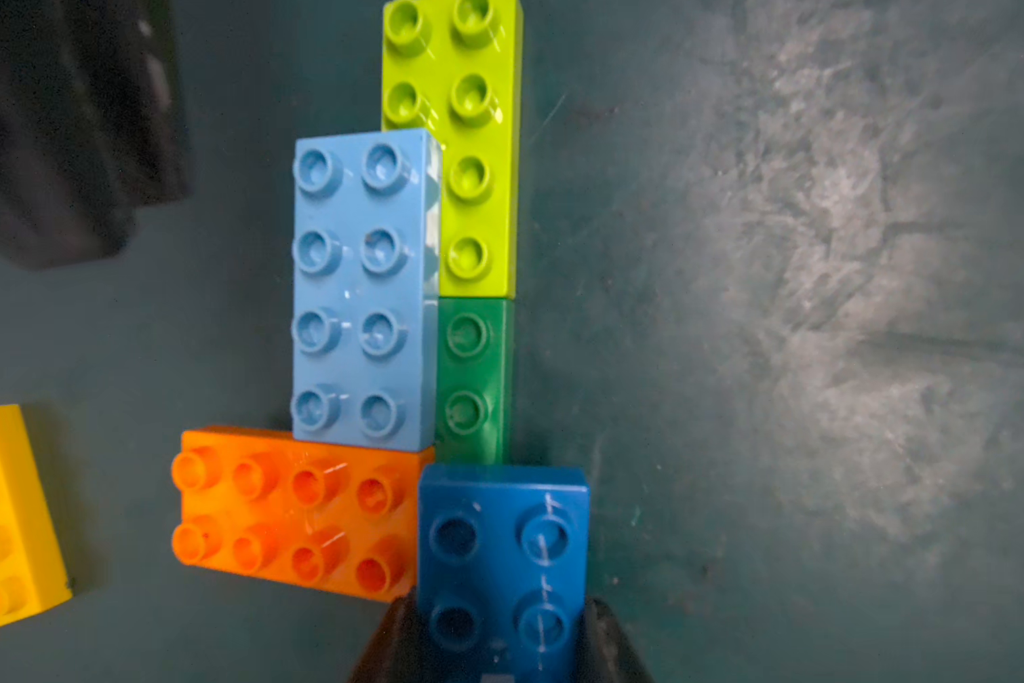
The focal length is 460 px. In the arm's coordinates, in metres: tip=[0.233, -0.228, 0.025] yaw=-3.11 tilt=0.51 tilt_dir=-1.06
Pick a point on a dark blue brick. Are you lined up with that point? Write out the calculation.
Dark blue brick: at (503, 540)
Where the gripper would land: (505, 632)
Offset right in the image ≈ 0.004 m
Offset up in the image ≈ 0.025 m
Image right, in the arm's axes = (cos(yaw), sin(yaw)) = (cos(-3.11), sin(-3.11)) = (-1.000, -0.032)
Image up, in the arm's axes = (-sin(yaw), cos(yaw)) = (0.032, -1.000)
Move = offset right · image right + offset up · image up = 0.004 · (-1.000, -0.032) + 0.025 · (0.032, -1.000) = (-0.003, -0.025) m
Goal = tip + move = (0.233, -0.228) + (-0.003, -0.025) = (0.230, -0.253) m
Length of the move = √((-0.003)² + (-0.025)²) = 0.025 m
Lined up (within 0.02 m)? 0.025 ≥ 0.02, so no
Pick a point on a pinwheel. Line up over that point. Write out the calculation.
Pinwheel: at (363, 287)
Where the gripper would land: (505, 632)
Offset right in the image ≈ -0.027 m
Offset up in the image ≈ 0.068 m
Image right, in the arm's axes = (cos(yaw), sin(yaw)) = (cos(-3.11), sin(-3.11)) = (-1.000, -0.032)
Image up, in the arm's axes = (-sin(yaw), cos(yaw)) = (0.032, -1.000)
Move = offset right · image right + offset up · image up = -0.027 · (-1.000, -0.032) + 0.068 · (0.032, -1.000) = (0.029, -0.067) m
Goal = tip + move = (0.233, -0.228) + (0.029, -0.067) = (0.262, -0.295) m
Length of the move = √(0.029² + (-0.067)²) = 0.073 m
Lined up before the move (within 0.02 m)? 0.073 ≥ 0.02, so no
